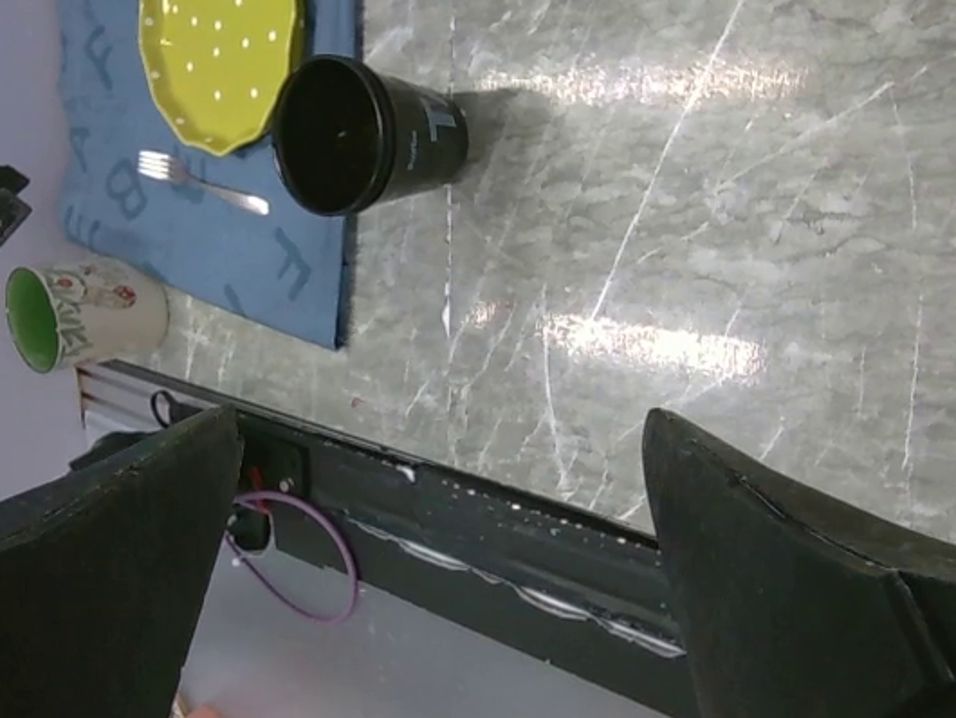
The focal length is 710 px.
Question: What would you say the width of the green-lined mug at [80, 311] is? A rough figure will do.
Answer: Maybe 4 inches.

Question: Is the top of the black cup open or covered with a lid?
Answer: Open, without a lid

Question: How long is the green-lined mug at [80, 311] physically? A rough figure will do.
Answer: That's around 6 inches.

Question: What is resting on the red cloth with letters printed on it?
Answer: The cloth is blue, not red; a fork and a plate rest on it.

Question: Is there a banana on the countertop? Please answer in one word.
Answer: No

